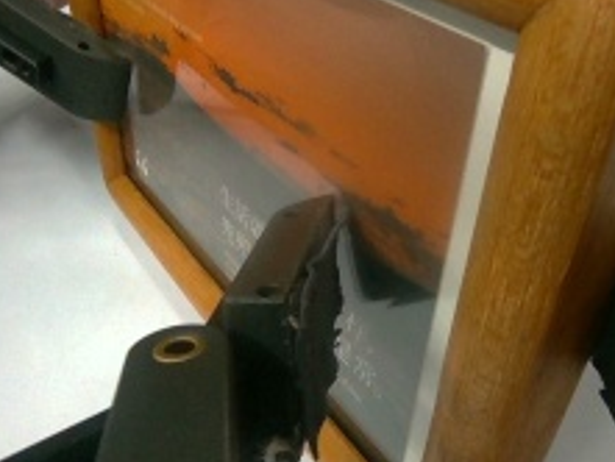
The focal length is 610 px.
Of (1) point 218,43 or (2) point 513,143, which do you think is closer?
(2) point 513,143

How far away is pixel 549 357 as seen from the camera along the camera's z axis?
72mm

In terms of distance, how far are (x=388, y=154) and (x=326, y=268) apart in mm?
18

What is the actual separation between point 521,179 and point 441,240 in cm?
1.8

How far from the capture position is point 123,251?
216 millimetres

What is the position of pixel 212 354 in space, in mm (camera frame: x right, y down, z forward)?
(-10, 14, 69)

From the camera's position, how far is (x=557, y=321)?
68mm

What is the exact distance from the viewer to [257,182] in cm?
12.9

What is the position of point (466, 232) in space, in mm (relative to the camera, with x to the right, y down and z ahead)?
(20, 0, 73)

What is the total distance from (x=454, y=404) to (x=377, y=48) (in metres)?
0.05

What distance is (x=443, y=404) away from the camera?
0.08 metres

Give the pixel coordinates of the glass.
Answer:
[402, 126]

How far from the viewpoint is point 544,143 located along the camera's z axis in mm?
57

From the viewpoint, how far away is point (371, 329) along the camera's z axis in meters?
0.10

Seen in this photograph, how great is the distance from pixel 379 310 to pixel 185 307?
0.363 ft

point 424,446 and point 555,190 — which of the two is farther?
point 424,446

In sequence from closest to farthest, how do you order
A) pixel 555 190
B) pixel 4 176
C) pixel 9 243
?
pixel 555 190 → pixel 9 243 → pixel 4 176

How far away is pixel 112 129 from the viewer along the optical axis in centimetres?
20.7
